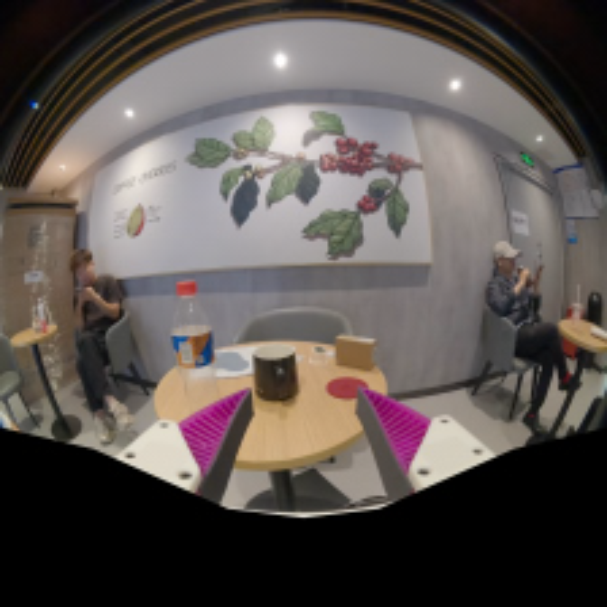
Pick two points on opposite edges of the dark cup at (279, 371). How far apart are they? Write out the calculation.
True size ≈ 8.0 cm
Edges: (256, 371), (296, 371)
Size in pixels = 296 − 256 = 40 px
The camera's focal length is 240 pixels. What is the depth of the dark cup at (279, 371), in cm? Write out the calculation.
Distance = focal length × true size / size in pixels = 240 × 8.0 / 40 = 48.0 cm
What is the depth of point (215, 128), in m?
1.33
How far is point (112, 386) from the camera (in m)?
1.64
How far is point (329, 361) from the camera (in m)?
0.63
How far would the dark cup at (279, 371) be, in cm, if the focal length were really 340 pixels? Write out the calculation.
Distance = focal length × true size / size in pixels = 340 × 8.0 / 40 = 68.0 cm
